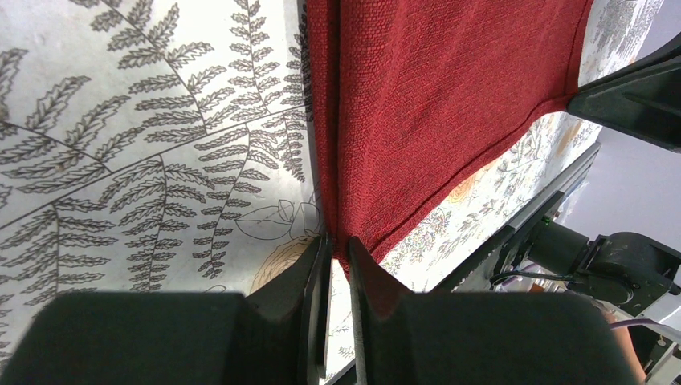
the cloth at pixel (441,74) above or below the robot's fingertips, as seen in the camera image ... above
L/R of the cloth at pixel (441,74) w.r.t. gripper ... right
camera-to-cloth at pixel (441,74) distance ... 15 cm
